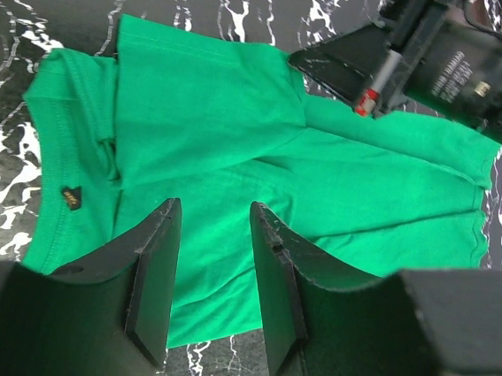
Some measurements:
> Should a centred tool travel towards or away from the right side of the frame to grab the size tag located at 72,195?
away from
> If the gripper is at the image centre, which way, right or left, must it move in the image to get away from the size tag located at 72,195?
right
